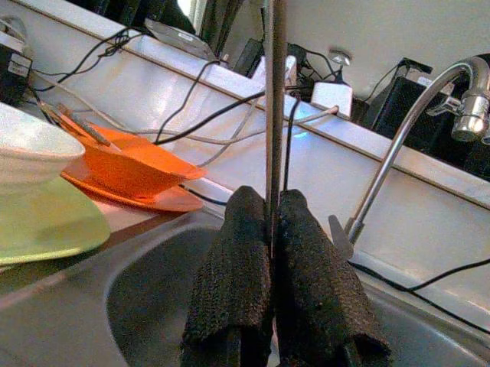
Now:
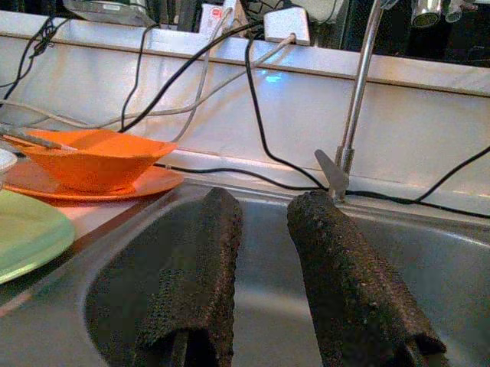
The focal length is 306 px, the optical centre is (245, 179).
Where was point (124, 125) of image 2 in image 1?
[159, 138]
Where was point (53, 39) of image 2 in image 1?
[124, 46]
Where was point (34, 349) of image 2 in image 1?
[67, 329]
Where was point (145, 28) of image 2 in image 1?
[207, 62]
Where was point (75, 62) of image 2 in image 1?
[133, 70]
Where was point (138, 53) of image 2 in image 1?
[194, 80]
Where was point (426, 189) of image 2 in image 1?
[421, 282]
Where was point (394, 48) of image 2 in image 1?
[420, 144]
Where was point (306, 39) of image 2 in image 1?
[347, 114]
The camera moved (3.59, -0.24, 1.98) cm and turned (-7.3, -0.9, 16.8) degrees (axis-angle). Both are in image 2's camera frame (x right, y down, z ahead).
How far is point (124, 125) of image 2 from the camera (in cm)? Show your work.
Same point in image 1: (159, 138)
Lens distortion: small
Corrected for the turn = (159, 138) rotated by (7.3, 0.9, -16.8) degrees = (148, 125)
Disparity in x = 148 - 124 = 24 px
Pixels from centre = 148 - 245 = -97 px
Depth = (focal length · move right - pixels from centre · move ahead) / disparity = (306 · 3.59 - (-97) · 1.98) / 24 = (1098.54 - (-192.06)) / 24 = 1290.6 / 24 = 53.8 cm
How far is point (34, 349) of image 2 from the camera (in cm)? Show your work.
Same point in image 1: (67, 329)
Lens distortion: small
Corrected for the turn = (67, 329) rotated by (7.3, 0.9, -16.8) degrees = (126, 323)
Disparity in x = 126 - 34 = 92 px
Pixels from centre = 126 - 245 = -119 px
Depth = (focal length · move right - pixels from centre · move ahead) / disparity = (306 · 3.59 - (-119) · 1.98) / 92 = (1098.54 - (-235.62)) / 92 = 1334.16 / 92 = 14.5 cm
